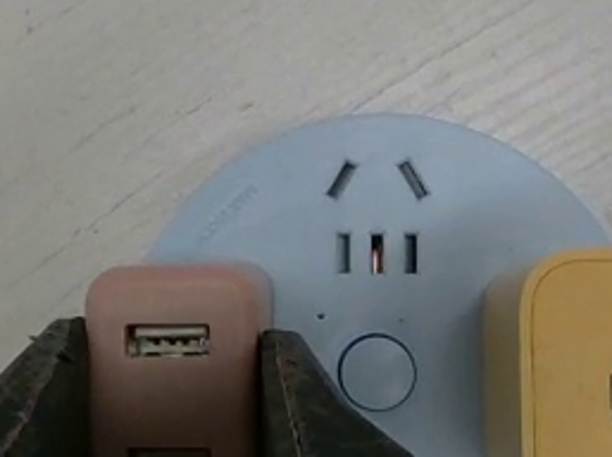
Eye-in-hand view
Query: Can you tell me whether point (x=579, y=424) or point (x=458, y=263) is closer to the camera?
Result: point (x=579, y=424)
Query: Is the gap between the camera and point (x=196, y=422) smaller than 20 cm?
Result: yes
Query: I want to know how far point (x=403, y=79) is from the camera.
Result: 20.5 cm
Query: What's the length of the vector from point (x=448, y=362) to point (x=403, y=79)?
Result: 6.1 cm
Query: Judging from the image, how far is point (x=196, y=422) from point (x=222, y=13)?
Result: 11.3 cm
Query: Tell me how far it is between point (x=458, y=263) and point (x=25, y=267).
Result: 9.4 cm
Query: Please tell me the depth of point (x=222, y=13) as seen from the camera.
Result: 20.8 cm
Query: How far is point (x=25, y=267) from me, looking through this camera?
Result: 20.5 cm
